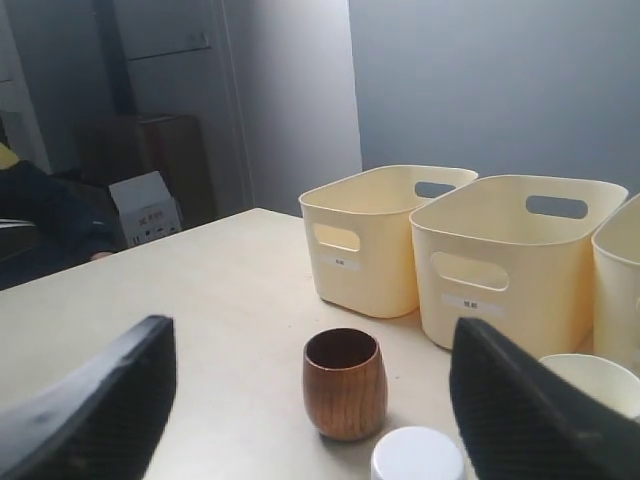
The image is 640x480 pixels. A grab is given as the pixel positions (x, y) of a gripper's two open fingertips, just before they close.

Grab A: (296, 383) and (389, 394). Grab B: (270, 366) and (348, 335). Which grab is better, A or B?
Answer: A

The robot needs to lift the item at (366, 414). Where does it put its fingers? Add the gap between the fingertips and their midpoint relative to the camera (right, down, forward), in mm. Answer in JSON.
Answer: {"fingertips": [[292, 383], [394, 373]], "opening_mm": 90, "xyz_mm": [23, 141, 435]}

